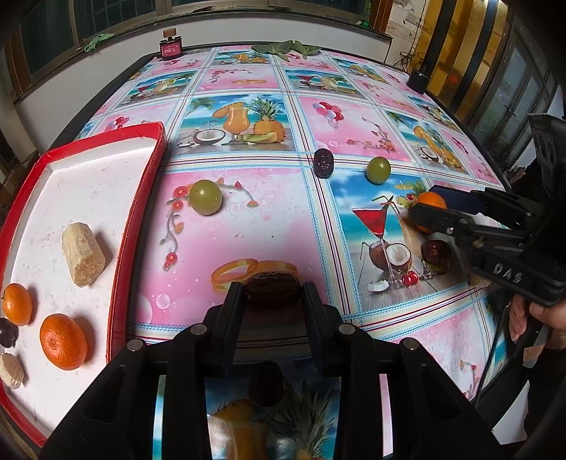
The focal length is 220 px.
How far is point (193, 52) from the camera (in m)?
0.404
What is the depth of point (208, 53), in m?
0.392
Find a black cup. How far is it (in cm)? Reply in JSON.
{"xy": [417, 80], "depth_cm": 37.8}
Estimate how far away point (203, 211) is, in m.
0.146
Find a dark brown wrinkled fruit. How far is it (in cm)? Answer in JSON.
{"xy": [273, 290], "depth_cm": 11.5}
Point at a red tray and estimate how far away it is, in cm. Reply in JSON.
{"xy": [140, 209], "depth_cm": 13.1}
